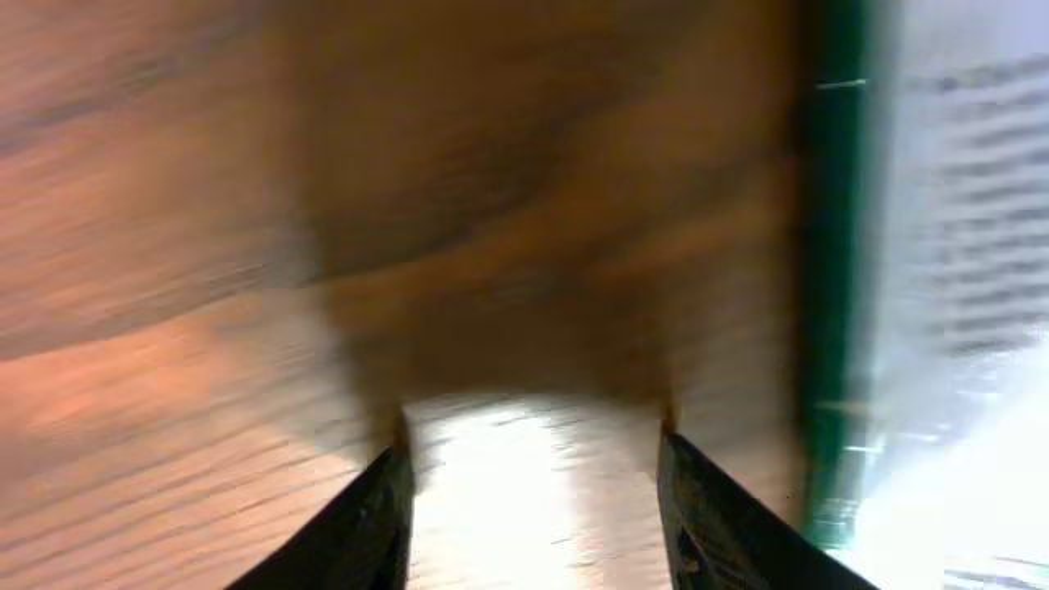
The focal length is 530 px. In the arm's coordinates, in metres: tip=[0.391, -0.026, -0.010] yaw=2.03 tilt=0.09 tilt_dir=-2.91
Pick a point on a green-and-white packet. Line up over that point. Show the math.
Green-and-white packet: at (935, 246)
Where the gripper would land: (518, 475)
Offset right in the image ≈ 0.064 m
Offset up in the image ≈ 0.044 m
Image right, in the arm's axes = (cos(yaw), sin(yaw)) = (cos(2.03), sin(2.03)) = (-0.443, 0.896)
Image up, in the arm's axes = (-sin(yaw), cos(yaw)) = (-0.896, -0.443)
Move = offset right * image right + offset up * image up = 0.064 * (-0.443, 0.896) + 0.044 * (-0.896, -0.443) = (-0.068, 0.038) m
Target = tip + move = (0.391, -0.026) + (-0.068, 0.038) = (0.323, 0.012) m
Distance to move = sqrt((-0.068)^2 + 0.038^2) = 0.078 m
Lined up before the move (within 0.02 m)? 0.078 >= 0.02, so no
